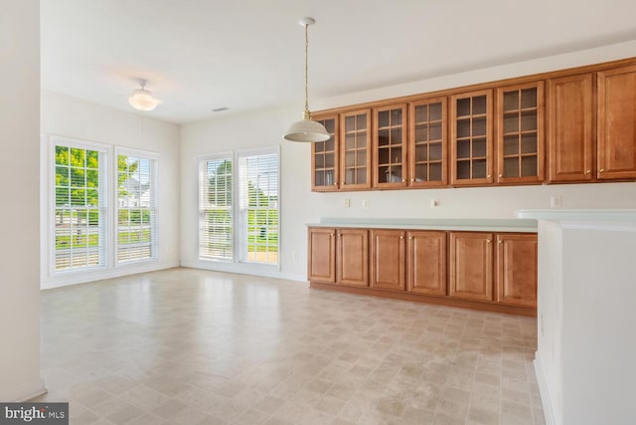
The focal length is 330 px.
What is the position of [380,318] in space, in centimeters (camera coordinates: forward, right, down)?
(351, 66, 114)

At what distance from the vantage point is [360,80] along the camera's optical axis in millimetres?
4531

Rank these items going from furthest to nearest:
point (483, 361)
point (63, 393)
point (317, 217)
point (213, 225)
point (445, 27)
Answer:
point (213, 225) > point (317, 217) > point (445, 27) > point (483, 361) > point (63, 393)

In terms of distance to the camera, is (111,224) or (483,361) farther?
(111,224)

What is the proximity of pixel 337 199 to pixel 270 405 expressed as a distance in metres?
3.58

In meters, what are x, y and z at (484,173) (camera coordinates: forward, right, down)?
(3.97, 2.01, -0.47)

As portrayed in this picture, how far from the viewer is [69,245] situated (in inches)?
203

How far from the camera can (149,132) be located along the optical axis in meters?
6.37

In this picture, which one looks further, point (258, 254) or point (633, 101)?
point (258, 254)

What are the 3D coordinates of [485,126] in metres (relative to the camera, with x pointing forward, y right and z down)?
(3.95, 2.01, -1.03)

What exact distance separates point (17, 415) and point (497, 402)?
2.76 meters

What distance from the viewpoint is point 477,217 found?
4.23m

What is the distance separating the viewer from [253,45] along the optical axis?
355cm

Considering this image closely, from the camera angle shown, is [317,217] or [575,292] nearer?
[575,292]

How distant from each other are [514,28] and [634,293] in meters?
3.04

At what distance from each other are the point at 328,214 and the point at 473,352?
3049 millimetres

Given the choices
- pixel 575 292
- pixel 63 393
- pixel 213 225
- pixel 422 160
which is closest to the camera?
pixel 575 292

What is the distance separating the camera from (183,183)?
22.8ft

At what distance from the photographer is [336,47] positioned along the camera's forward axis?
3590 mm

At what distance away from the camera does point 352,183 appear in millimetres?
4758

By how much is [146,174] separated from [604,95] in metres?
6.99

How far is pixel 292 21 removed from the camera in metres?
3.09

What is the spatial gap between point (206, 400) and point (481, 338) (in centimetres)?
236
